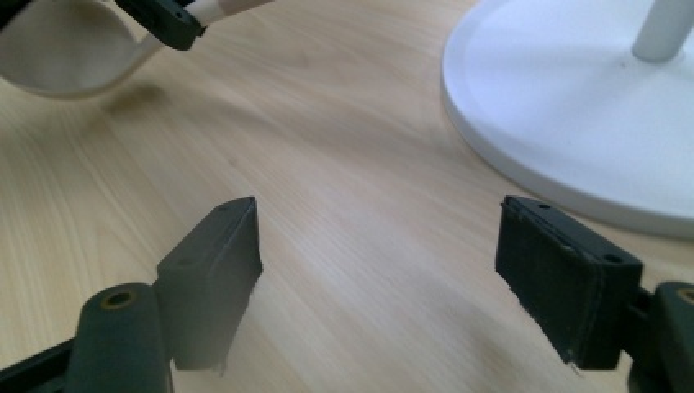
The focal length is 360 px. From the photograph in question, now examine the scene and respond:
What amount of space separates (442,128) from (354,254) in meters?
0.085

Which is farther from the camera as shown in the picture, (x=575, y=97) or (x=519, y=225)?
(x=575, y=97)

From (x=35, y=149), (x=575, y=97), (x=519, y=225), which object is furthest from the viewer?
(x=35, y=149)

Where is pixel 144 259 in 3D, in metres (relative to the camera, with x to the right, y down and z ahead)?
(-0.100, 0.031, 0.176)

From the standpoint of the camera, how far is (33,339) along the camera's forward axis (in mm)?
162

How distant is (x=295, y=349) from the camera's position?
13.5cm

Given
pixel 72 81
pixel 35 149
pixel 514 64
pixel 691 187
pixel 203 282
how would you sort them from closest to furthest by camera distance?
pixel 203 282
pixel 691 187
pixel 514 64
pixel 72 81
pixel 35 149

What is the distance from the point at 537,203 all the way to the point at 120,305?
3.66 inches

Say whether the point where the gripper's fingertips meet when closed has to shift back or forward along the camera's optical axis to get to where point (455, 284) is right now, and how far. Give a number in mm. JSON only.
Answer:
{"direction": "forward", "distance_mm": 26}

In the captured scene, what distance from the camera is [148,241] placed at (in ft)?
0.598

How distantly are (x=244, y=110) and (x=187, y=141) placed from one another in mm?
41

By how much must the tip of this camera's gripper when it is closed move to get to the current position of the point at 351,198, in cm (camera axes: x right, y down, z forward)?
(-0.6, -0.8, 6.0)

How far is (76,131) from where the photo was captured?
0.260 metres

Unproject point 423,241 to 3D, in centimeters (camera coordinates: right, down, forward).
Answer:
(3.3, 1.9, 15.1)

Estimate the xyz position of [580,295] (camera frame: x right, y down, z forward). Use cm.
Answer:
(4.6, 1.9, 6.8)

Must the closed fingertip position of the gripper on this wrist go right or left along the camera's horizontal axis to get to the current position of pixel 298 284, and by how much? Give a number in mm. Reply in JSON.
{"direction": "left", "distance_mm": 29}

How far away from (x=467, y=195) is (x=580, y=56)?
0.339 feet

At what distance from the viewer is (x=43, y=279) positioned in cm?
18.2

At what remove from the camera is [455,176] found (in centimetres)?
16.8

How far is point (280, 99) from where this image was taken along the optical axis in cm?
23.1

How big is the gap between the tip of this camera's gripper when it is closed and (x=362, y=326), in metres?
0.047

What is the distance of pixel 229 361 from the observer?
0.138 m

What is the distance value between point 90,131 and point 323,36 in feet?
0.604

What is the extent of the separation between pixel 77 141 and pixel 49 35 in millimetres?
70

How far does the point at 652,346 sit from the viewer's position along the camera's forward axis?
6.1 cm

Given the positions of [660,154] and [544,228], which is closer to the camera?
[544,228]
